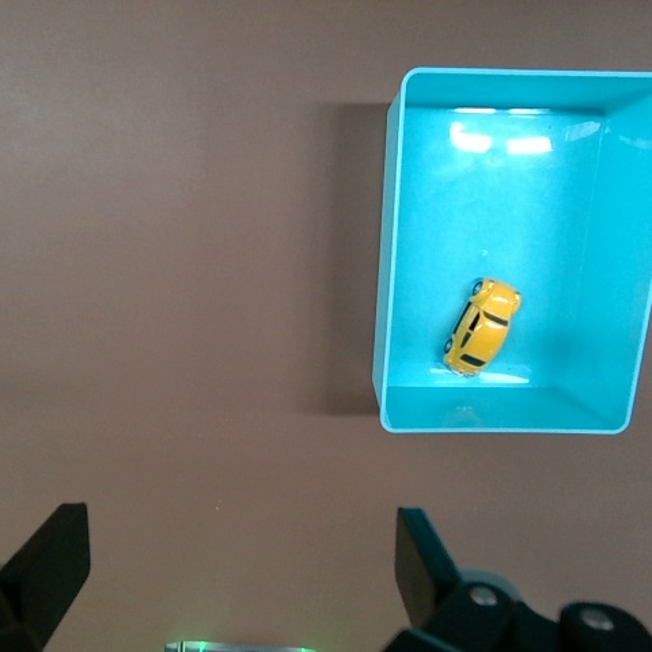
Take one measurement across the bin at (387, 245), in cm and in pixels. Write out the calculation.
Physical size ≈ 32.2 cm
Edges: (519, 433), (540, 71)
Size in the image = √((540 - 519)² + (433 - 71)²) = 363 px
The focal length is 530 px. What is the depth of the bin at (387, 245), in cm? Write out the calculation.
Depth = focal length · physical size / size in the image = 530 · 32.2 / 363 = 47.0 cm
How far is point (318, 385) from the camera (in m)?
0.59
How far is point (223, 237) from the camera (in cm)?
55.5
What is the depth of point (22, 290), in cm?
56.4
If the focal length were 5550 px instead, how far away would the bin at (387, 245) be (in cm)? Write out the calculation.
Depth = focal length · physical size / size in the image = 5550 · 32.2 / 363 = 492.3 cm
